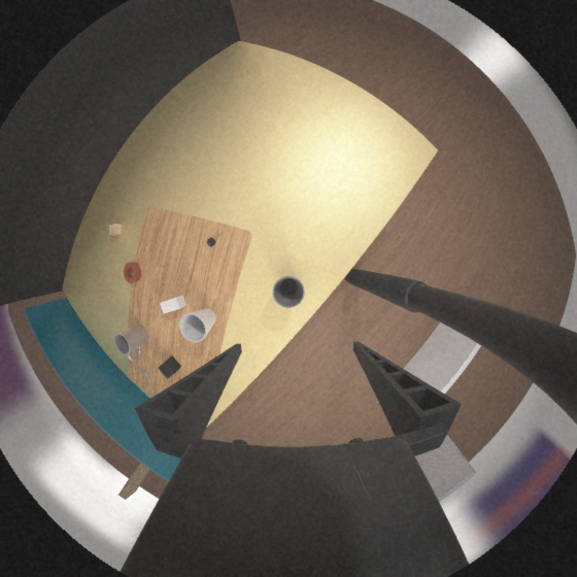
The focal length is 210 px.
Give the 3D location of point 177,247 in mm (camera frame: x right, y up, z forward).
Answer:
(-303, 111, 498)

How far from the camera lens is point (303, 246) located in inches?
19.46

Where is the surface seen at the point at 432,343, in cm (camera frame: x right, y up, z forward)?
(99.0, -38.0, 113.8)

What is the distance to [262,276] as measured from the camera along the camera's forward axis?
1.661 ft

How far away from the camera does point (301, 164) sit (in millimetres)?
463

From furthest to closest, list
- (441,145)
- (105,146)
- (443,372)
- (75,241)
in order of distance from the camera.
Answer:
(441,145) → (443,372) → (75,241) → (105,146)

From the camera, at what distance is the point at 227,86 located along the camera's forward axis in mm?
416

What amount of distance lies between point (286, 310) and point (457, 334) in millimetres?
1196

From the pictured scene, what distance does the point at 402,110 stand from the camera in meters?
0.96

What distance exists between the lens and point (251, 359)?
1.770 ft

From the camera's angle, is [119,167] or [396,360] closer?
[119,167]

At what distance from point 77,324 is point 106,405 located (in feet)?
1.37

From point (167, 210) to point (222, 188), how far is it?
6.87 inches

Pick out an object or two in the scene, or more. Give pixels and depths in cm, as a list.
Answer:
- key (212,240): 49.1 cm
- block (173,304): 48.1 cm
- cup (289,292): 50.7 cm
- mug (134,340): 46.7 cm
- cube (115,229): 46.4 cm

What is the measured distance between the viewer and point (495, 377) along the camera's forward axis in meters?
1.28

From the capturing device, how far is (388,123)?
431mm

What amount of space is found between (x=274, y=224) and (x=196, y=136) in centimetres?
38.0

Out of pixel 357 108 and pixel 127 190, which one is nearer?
pixel 357 108
